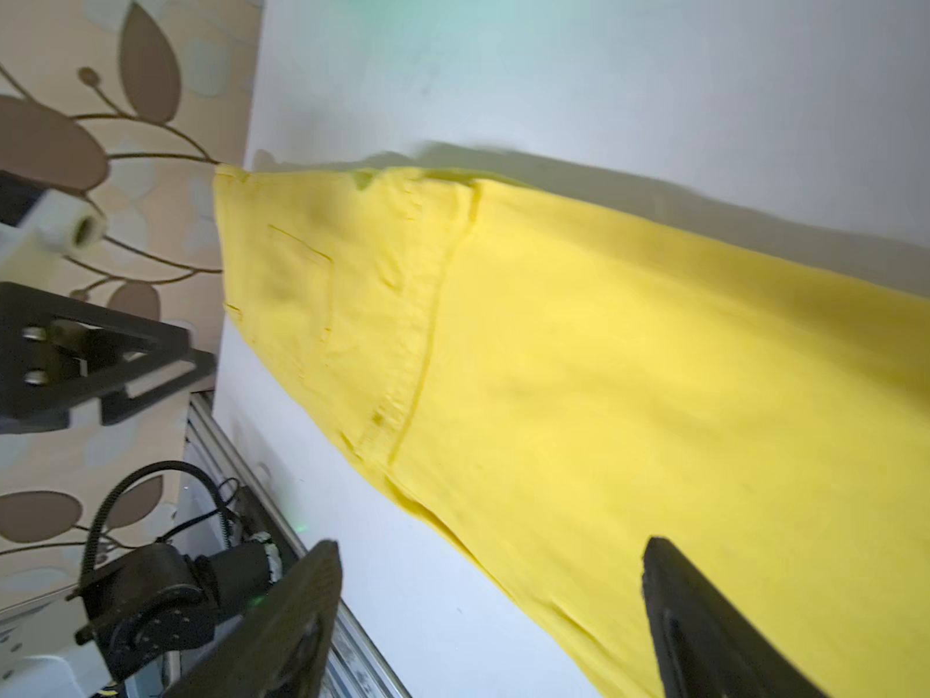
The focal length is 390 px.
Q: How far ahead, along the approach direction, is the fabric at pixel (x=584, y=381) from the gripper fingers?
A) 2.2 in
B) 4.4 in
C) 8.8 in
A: B
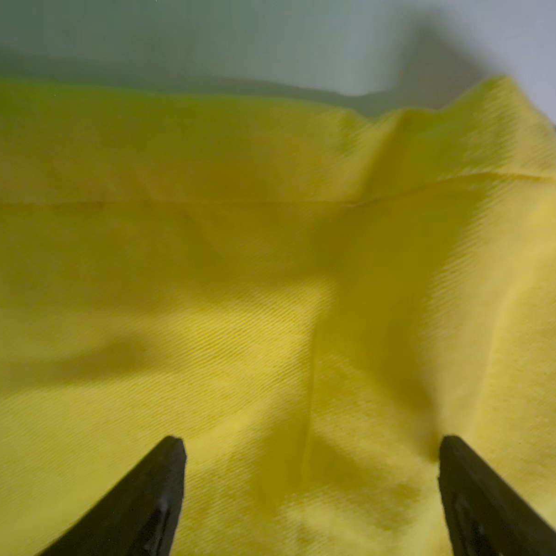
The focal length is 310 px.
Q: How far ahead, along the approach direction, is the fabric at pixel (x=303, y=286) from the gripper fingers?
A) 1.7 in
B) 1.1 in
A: A
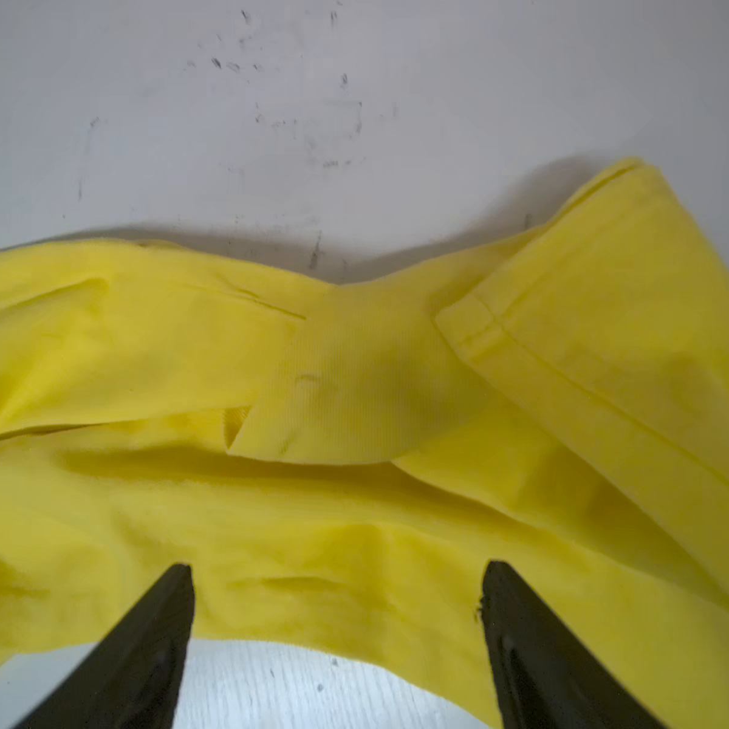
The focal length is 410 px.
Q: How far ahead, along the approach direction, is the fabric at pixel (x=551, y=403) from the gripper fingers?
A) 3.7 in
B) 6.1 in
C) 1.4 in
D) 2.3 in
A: D
